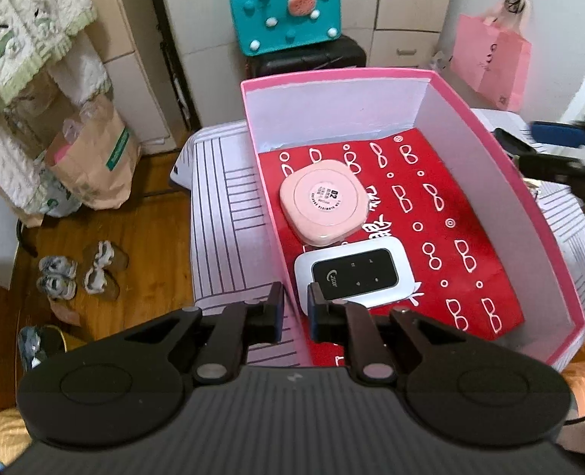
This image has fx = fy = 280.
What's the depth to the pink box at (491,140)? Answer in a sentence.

The estimated depth of the pink box at (491,140) from the camera is 7.9 inches.

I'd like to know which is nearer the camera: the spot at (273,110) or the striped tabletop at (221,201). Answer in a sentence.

Checking the spot at (273,110) against the striped tabletop at (221,201), the one with less depth is the spot at (273,110).

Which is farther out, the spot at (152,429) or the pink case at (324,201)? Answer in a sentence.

Seen from the camera, of the spot at (152,429) and the pink case at (324,201) the further one is the pink case at (324,201).

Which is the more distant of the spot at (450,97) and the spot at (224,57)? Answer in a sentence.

Depth comparison of the spot at (450,97) and the spot at (224,57): the farther is the spot at (224,57).

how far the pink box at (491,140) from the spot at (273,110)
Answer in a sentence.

In the real scene, the pink box at (491,140) and the spot at (273,110) are separated by 8.2 inches, point to point.

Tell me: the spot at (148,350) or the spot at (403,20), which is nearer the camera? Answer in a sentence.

Of the spot at (148,350) and the spot at (403,20), the shallower in depth is the spot at (148,350).

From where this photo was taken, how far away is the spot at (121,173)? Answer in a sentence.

In camera coordinates, the spot at (121,173) has a depth of 33.6 inches.

